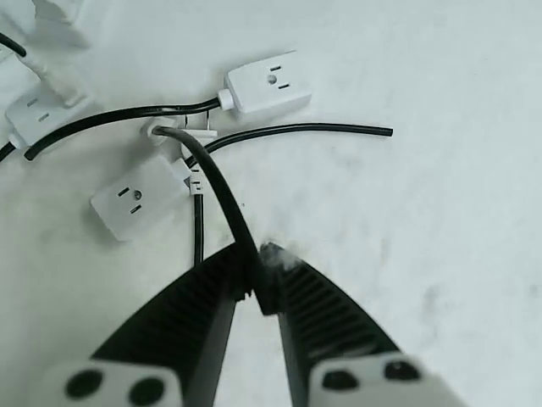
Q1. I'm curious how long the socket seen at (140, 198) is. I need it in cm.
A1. Roughly 5.4 centimetres at its longest.

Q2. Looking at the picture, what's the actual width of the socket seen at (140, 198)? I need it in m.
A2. That'd be about 0.031 metres.

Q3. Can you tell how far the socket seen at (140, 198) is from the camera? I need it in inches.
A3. It's roughly 8.4 inches from the lens.

